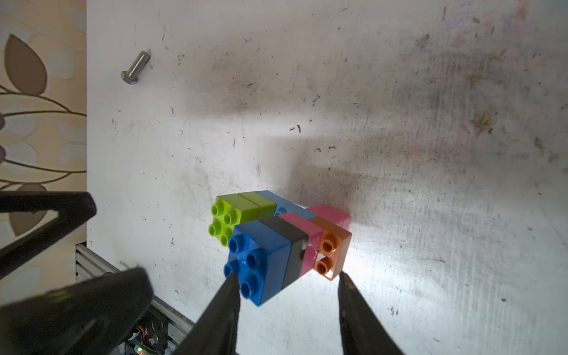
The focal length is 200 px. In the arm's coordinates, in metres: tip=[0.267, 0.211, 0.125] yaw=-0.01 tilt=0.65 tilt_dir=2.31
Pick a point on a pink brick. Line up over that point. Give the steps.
Pink brick: pixel (314, 232)
Where the gripper would land: (326, 246)
Error right in the image ≈ -0.006 m
Error up in the image ≈ 0.010 m
Image right, in the arm's axes = (cos(yaw), sin(yaw)) = (cos(-0.01), sin(-0.01)) = (1.000, -0.010)
Image up, in the arm's axes = (-sin(yaw), cos(yaw)) = (0.010, 1.000)
Move = error right × image right + error up × image up = -0.006 × (1.000, -0.010) + 0.010 × (0.010, 1.000) = (-0.006, 0.010) m
Target = tip + move = (0.267, 0.211) + (-0.006, 0.010) = (0.261, 0.221) m
Distance to move = √((-0.006)² + 0.010²) = 0.012 m
Already lined up (within 0.02 m)? 0.012 < 0.02, so yes
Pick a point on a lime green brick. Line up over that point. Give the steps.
Lime green brick: pixel (233, 211)
Where the gripper would land: (326, 246)
Error right in the image ≈ -0.072 m
Error up in the image ≈ 0.020 m
Image right, in the arm's axes = (cos(yaw), sin(yaw)) = (cos(-0.01), sin(-0.01)) = (1.000, -0.010)
Image up, in the arm's axes = (-sin(yaw), cos(yaw)) = (0.010, 1.000)
Move = error right × image right + error up × image up = -0.072 × (1.000, -0.010) + 0.020 × (0.010, 1.000) = (-0.072, 0.021) m
Target = tip + move = (0.267, 0.211) + (-0.072, 0.021) = (0.195, 0.232) m
Distance to move = √((-0.072)² + 0.021²) = 0.075 m
Already lined up (within 0.02 m)? 0.075 ≥ 0.02, so no
